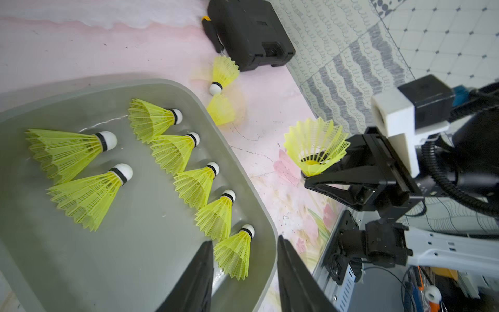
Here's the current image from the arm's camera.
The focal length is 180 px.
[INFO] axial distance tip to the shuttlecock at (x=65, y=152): 11.1 cm.
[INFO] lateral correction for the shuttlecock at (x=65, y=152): Left.
